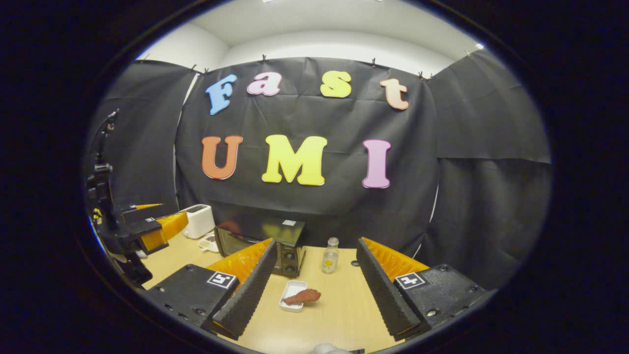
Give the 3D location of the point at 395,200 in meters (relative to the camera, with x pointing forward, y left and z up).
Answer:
(0.838, -0.481, -0.126)

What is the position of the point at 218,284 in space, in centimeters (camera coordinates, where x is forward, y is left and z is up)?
(5.7, 5.4, -6.6)

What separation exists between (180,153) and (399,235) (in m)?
1.67

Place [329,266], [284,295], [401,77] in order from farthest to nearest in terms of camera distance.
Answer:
[401,77]
[329,266]
[284,295]

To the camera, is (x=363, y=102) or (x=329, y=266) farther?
(x=363, y=102)

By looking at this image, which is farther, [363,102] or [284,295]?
[363,102]

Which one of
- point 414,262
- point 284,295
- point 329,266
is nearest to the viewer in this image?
point 414,262

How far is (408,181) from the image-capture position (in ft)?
2.71

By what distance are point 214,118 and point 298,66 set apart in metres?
0.70

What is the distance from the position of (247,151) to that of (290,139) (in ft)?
0.88

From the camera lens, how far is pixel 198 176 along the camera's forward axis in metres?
0.87

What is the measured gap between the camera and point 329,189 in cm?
85.0

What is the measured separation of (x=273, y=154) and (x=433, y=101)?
3.822 feet

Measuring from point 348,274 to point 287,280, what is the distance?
255mm

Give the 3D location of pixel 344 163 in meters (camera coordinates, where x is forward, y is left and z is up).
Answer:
(0.841, -0.166, 0.111)

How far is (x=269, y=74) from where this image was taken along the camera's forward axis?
80.0 centimetres

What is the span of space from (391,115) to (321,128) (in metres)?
0.45

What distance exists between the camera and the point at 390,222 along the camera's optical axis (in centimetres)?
84.9

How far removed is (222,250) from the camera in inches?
20.03

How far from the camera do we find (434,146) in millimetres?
788

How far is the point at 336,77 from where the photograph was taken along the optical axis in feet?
2.66

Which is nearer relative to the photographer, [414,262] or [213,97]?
[414,262]

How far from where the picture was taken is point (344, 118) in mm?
835
